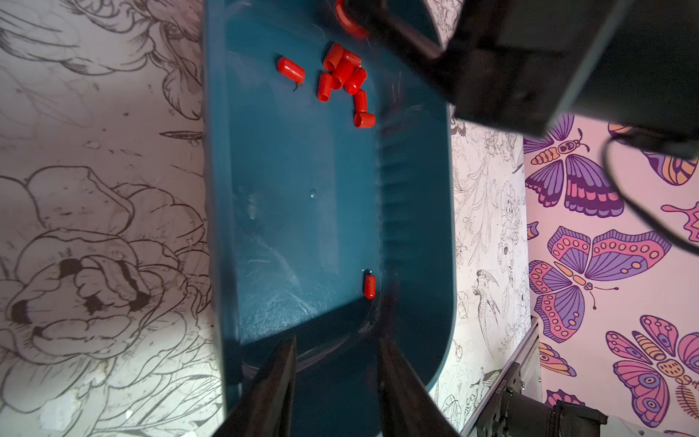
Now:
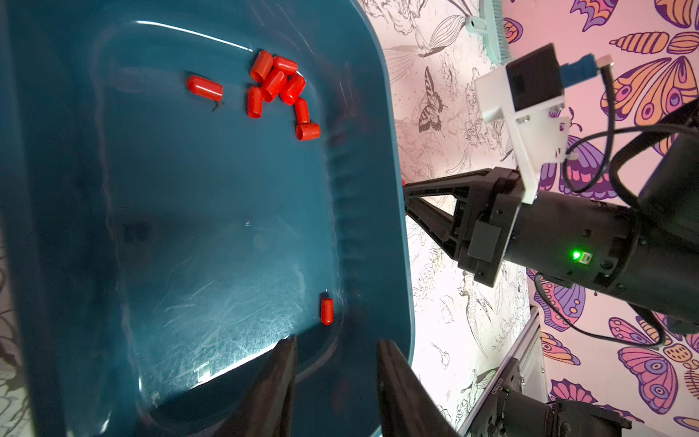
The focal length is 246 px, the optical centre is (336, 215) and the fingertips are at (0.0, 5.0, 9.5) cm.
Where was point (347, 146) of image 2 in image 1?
[397, 137]
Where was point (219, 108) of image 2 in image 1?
[297, 90]
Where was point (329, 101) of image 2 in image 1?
[383, 95]
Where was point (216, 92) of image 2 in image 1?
[299, 75]
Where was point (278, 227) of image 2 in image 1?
[333, 202]
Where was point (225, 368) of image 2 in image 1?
[289, 323]
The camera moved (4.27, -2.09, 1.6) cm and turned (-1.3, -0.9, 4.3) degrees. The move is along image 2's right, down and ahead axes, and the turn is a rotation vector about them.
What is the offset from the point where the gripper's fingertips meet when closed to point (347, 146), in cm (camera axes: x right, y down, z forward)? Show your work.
Match in image 1: (397, 137)
Lens distortion: small
With the camera's turn undone = (397, 137) rotated by (1.3, 0.9, -4.3) degrees = (395, 126)
Shift in x = 395 - 347 = 48 px
Pixels from centre = 395 - 336 = 59 px
Depth = (focal length * move right - pixels from centre * move ahead) / shift = (246 * 4.27 - 59 * 1.6) / 48 = (1050.42 - 94.4) / 48 = 956.02 / 48 = 19.9 cm
Right of the camera ~ 0.9 cm
Down from the camera ~ -5.2 cm
From the fingertips = (right, down, depth) - fingertips = (0.9, -5.2, 19.9) - (0.0, 5.0, 9.5) = (0.9, -10.2, 10.4) cm
Between the fingers? no
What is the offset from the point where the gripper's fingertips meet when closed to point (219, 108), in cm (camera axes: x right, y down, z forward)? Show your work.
Match in image 1: (297, 90)
Lens distortion: small
With the camera's turn undone = (297, 90) rotated by (1.3, 0.9, -4.3) degrees = (291, 86)
Shift in x = 291 - 219 = 72 px
Pixels from centre = 291 - 336 = -45 px
Depth = (focal length * move right - pixels from centre * move ahead) / shift = (246 * 4.27 - (-45) * 1.6) / 72 = (1050.42 - (-72)) / 72 = 1122.42 / 72 = 15.6 cm
Right of the camera ~ -7.4 cm
Down from the camera ~ -6.3 cm
From the fingertips = (right, down, depth) - fingertips = (-7.4, -6.3, 15.6) - (0.0, 5.0, 9.5) = (-7.4, -11.3, 6.1) cm
Between the fingers? no
